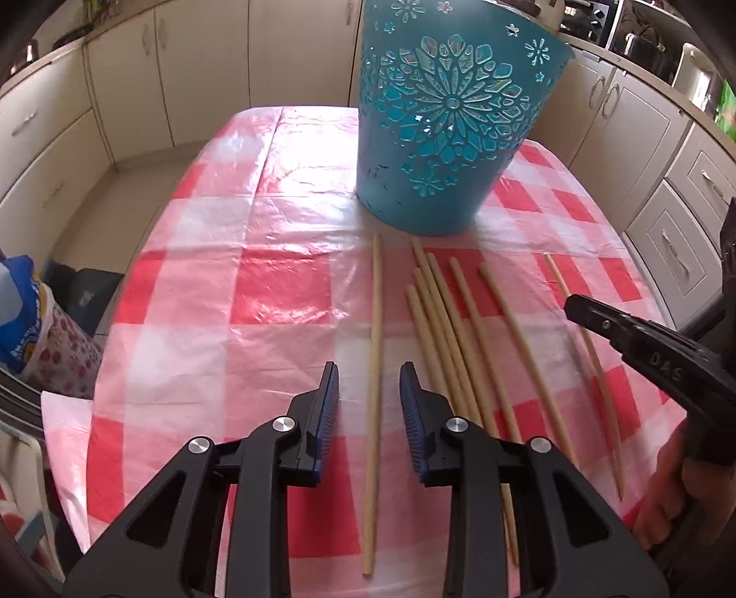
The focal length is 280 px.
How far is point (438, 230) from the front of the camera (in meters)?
0.190

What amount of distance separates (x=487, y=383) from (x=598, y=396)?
0.098 meters

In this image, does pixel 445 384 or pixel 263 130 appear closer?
pixel 445 384

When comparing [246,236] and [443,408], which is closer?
[443,408]

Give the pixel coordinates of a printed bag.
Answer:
[27, 322]

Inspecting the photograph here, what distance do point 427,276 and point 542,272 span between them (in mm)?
106

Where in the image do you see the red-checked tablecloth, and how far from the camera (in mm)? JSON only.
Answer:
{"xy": [276, 294], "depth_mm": 150}

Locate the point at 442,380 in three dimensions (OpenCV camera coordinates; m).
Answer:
(0.039, 0.041, 0.135)

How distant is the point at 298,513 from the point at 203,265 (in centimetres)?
14.5

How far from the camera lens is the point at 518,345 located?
0.154 meters

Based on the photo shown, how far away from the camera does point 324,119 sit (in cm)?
28.6

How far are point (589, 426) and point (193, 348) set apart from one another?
0.238m

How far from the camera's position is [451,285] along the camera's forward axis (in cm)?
17.3

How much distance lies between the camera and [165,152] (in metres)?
0.875

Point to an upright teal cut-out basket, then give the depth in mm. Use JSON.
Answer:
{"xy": [451, 138], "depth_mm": 126}

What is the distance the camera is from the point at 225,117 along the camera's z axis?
827 mm

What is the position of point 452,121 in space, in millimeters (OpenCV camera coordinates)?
(44, -89, 117)

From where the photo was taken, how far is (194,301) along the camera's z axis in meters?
0.138

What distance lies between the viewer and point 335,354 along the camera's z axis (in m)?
0.136

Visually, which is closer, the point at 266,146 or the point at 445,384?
the point at 445,384
